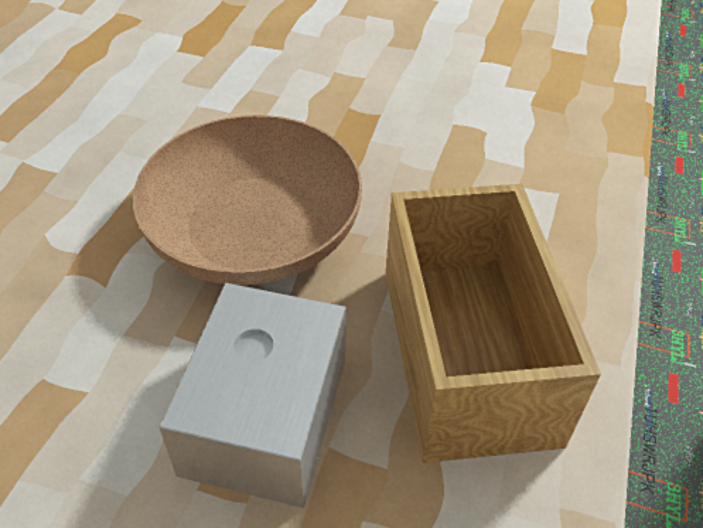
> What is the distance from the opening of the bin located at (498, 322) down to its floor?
about 6 cm
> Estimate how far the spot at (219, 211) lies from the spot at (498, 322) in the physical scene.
about 17 cm
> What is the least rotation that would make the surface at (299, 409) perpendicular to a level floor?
about 90°
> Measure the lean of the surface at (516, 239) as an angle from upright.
about 0°
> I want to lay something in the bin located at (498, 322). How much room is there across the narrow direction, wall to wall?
about 6 cm
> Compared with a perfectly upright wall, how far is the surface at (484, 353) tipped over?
about 90°
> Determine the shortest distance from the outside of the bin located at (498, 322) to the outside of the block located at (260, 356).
about 3 cm
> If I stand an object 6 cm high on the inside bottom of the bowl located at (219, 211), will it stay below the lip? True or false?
false
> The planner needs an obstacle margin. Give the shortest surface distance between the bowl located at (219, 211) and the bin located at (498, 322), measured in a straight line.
about 2 cm
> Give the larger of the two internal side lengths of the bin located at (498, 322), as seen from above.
about 10 cm
